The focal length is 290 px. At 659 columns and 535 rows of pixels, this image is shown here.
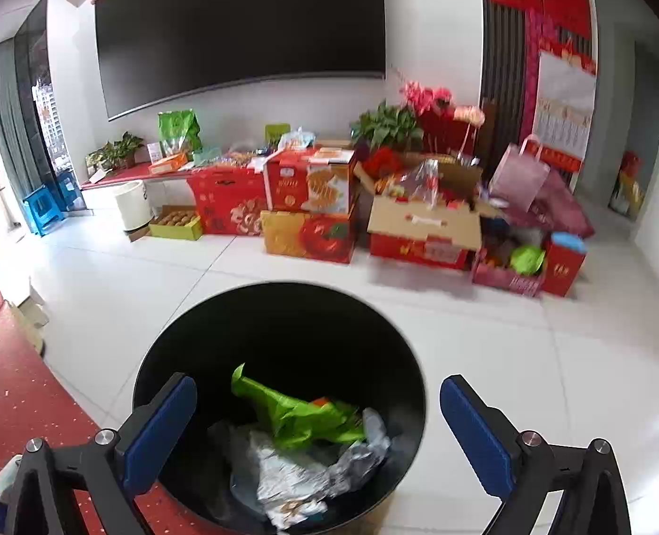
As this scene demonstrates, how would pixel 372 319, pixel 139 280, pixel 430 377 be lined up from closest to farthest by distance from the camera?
pixel 372 319, pixel 430 377, pixel 139 280

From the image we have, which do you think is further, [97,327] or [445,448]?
[97,327]

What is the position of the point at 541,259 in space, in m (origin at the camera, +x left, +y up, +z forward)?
(-0.882, 0.052, 0.980)

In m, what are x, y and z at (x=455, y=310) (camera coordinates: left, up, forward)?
(-0.464, -0.152, 0.994)

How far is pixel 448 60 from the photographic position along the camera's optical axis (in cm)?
100.0

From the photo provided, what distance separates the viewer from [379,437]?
0.822ft

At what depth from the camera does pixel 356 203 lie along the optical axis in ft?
3.791

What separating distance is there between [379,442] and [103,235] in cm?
210.2

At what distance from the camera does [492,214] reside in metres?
1.006

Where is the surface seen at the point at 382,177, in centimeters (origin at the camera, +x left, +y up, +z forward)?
(-21.1, 35.7, 110.4)

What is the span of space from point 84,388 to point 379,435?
43.36 inches

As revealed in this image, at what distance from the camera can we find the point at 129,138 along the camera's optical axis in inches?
62.08

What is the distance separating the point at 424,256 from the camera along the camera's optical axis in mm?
1167

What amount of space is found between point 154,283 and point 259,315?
1142 millimetres

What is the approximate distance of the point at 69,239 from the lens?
159.2 cm

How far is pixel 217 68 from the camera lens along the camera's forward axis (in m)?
1.159

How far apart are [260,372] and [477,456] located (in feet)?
0.865

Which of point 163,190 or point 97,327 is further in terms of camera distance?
point 163,190

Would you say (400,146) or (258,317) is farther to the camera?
(400,146)

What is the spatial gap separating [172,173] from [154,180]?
17.0 centimetres

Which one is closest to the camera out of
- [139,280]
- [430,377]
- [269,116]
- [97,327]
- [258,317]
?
[258,317]

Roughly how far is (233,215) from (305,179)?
19.19 inches

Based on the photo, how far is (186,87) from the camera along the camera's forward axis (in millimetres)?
1245
